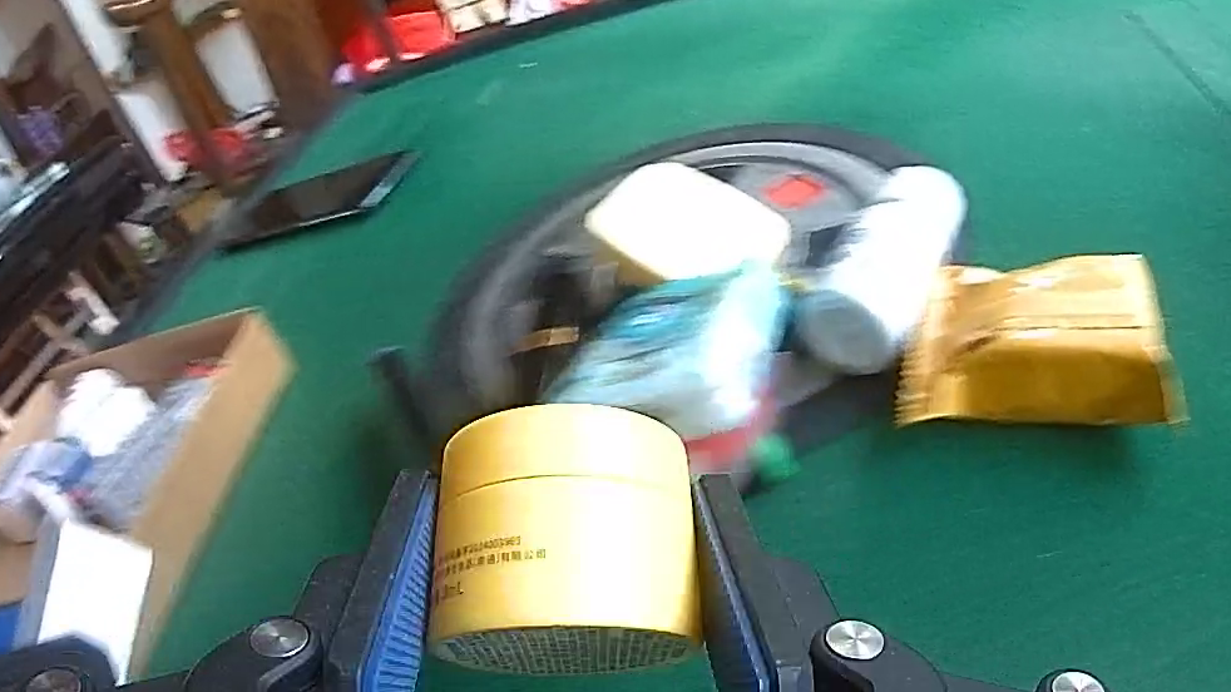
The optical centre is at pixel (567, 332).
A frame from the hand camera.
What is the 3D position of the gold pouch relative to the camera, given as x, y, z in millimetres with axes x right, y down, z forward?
(123, 10, 173)
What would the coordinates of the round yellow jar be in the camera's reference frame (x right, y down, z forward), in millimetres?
(1, 29, 96)
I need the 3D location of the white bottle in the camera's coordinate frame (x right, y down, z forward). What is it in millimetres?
(96, -11, 213)
